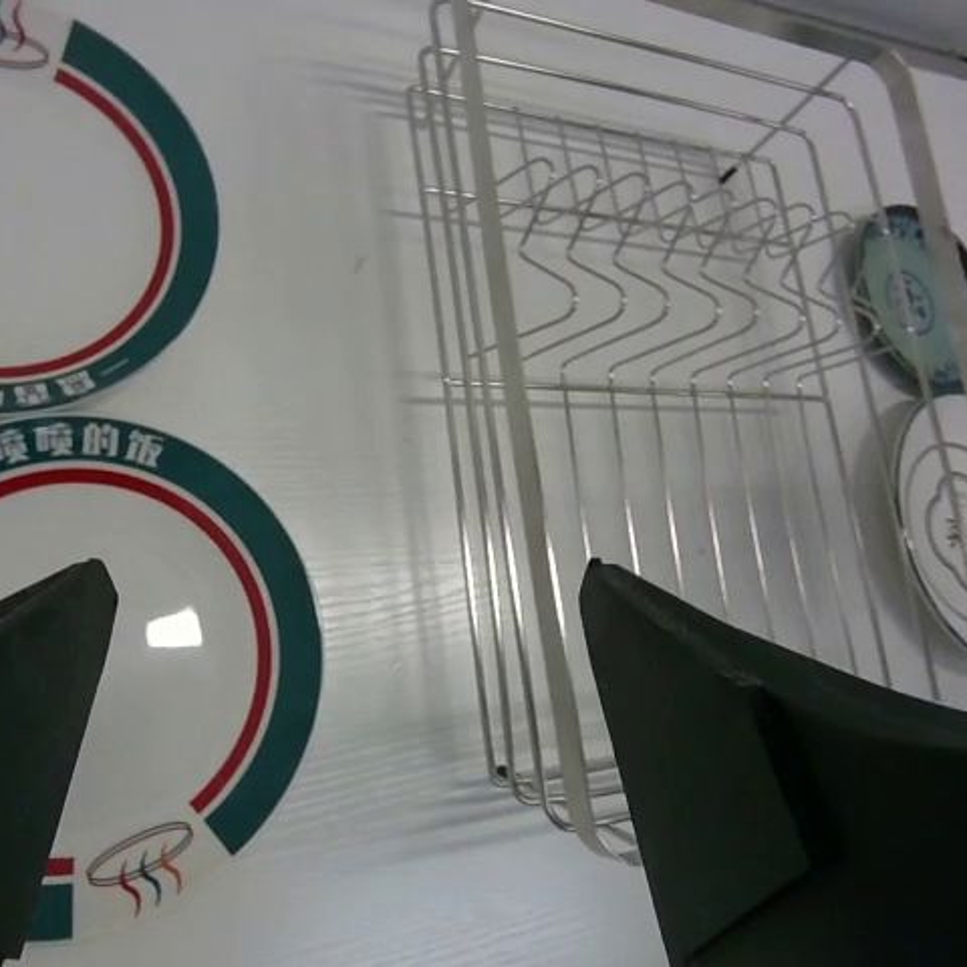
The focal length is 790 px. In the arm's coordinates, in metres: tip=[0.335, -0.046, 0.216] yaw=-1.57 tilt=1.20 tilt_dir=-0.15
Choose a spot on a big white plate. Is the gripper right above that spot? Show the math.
Big white plate: pixel (212, 679)
Spot straight below the gripper: (183, 666)
Error right in the picture ~ 0.012 m
Error up in the picture ~ -0.006 m
Picture right, in the arm's axes = (cos(yaw), sin(yaw)) = (cos(-1.57), sin(-1.57)) = (0.001, -1.000)
Picture up, in the arm's axes = (-sin(yaw), cos(yaw)) = (1.000, 0.001)
Move = error right * picture right + error up * picture up = 0.012 * (0.001, -1.000) + (-0.006) * (1.000, 0.001) = (-0.006, -0.012) m
Target = tip + move = (0.335, -0.046) + (-0.006, -0.012) = (0.329, -0.058) m
Distance to move = sqrt((-0.006)**2 + (-0.012)**2) = 0.013 m
Lined up (within 0.02 m)? 0.013 < 0.02, so yes
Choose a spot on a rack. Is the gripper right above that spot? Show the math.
Rack: pixel (677, 411)
Spot straight below the gripper: (183, 666)
Error right in the picture ~ 0.283 m
Error up in the picture ~ 0.155 m
Picture right, in the arm's axes = (cos(yaw), sin(yaw)) = (cos(-1.57), sin(-1.57)) = (0.001, -1.000)
Picture up, in the arm's axes = (-sin(yaw), cos(yaw)) = (1.000, 0.001)
Move = error right * picture right + error up * picture up = 0.283 * (0.001, -1.000) + 0.155 * (1.000, 0.001) = (0.155, -0.283) m
Target = tip + move = (0.335, -0.046) + (0.155, -0.283) = (0.490, -0.329) m
Distance to move = sqrt(0.155**2 + (-0.283)**2) = 0.323 m
Lined up (within 0.02 m)? 0.323 >= 0.02, so no
